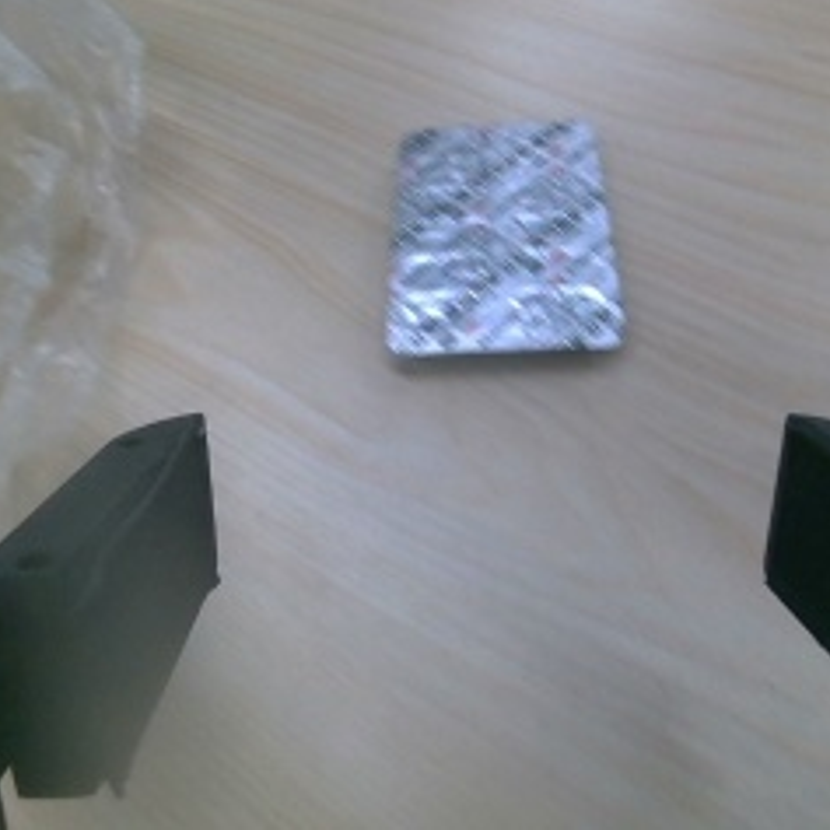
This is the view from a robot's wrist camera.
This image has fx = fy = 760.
(1) How much is the width of the blister pack?
A) 0.126 meters
B) 0.060 meters
Solution: B)
